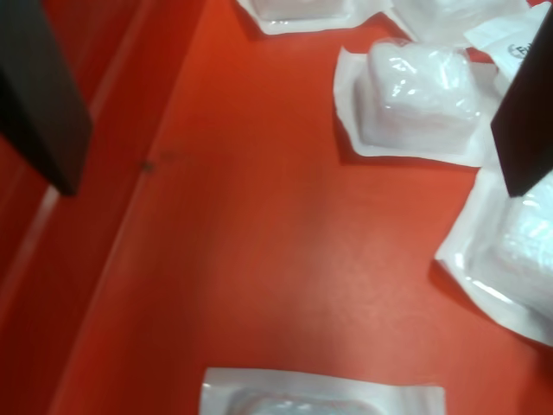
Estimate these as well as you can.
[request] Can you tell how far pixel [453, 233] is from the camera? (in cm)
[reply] Roughly 22.8 centimetres from the viewpoint.
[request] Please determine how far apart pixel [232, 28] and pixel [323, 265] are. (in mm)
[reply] About 149 millimetres, straight-line.
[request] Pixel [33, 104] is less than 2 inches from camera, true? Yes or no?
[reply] No
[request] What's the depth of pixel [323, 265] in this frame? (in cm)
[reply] The camera is 22.0 centimetres from pixel [323, 265].
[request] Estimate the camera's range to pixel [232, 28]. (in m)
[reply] 0.293 metres.
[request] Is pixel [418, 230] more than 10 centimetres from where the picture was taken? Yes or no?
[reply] Yes
